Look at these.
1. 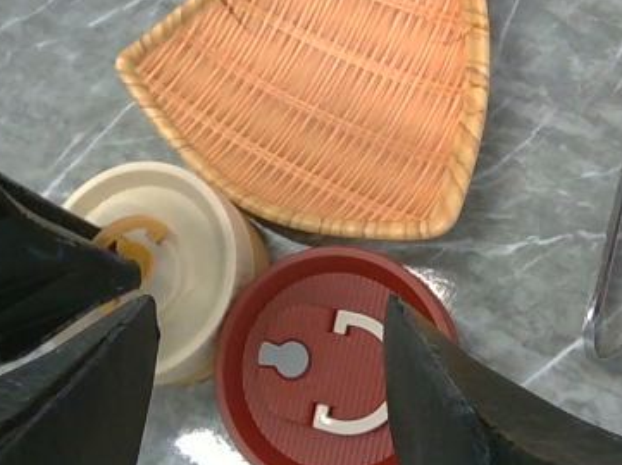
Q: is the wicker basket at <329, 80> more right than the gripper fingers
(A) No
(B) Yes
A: (B)
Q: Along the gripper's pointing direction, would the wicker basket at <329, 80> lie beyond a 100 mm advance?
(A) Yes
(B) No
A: (A)
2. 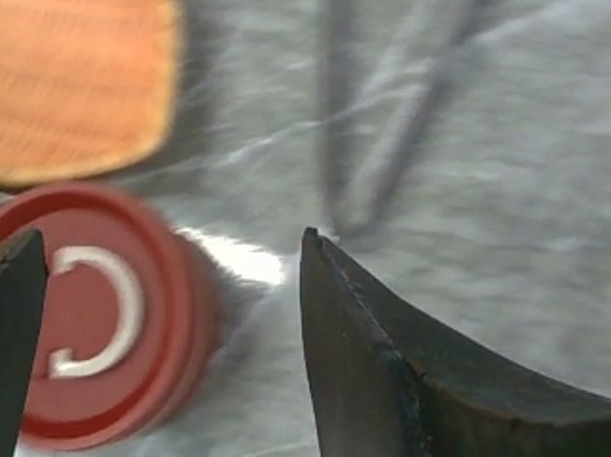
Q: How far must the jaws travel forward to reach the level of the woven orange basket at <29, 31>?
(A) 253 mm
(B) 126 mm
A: (A)
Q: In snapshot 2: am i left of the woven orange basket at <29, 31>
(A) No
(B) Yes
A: (A)
